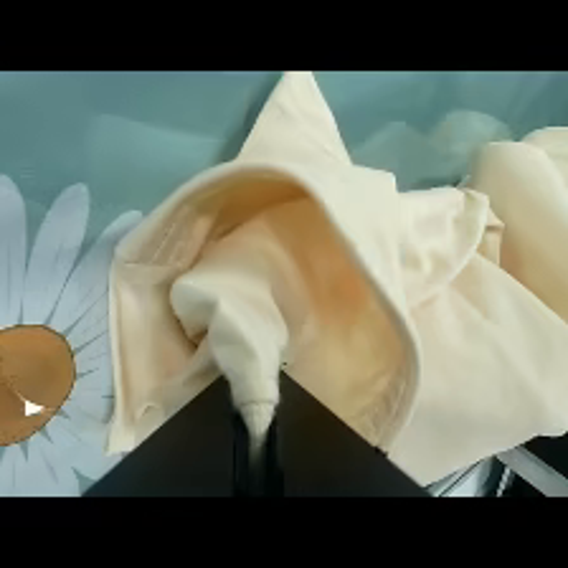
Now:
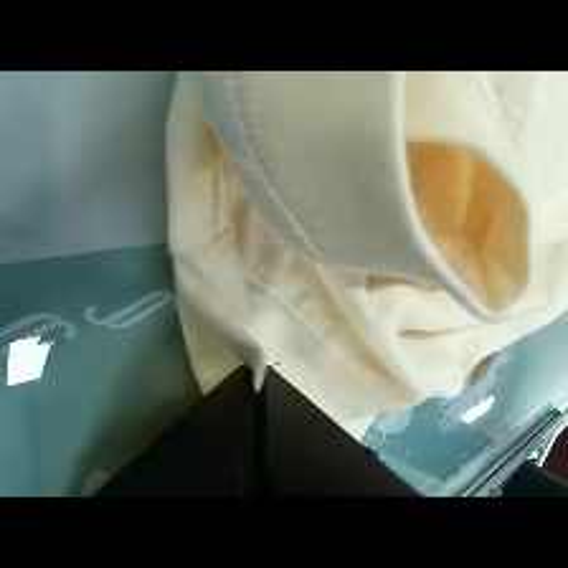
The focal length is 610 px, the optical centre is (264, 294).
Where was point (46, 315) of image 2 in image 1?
out of view
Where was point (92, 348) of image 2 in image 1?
out of view
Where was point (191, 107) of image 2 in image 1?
out of view
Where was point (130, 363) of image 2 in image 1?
out of view
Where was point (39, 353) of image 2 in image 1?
out of view
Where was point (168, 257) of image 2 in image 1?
out of view
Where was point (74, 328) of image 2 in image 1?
out of view
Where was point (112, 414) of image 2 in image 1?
out of view
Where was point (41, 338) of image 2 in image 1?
out of view
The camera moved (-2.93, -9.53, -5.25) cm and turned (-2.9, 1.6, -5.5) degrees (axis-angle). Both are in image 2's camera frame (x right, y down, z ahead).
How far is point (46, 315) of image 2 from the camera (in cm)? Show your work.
Match in image 1: out of view, so can't triangulate
Depth by eye ≈ 15.8 cm
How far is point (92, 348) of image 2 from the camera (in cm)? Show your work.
Match in image 1: out of view, so can't triangulate
Depth by eye ≈ 17.3 cm
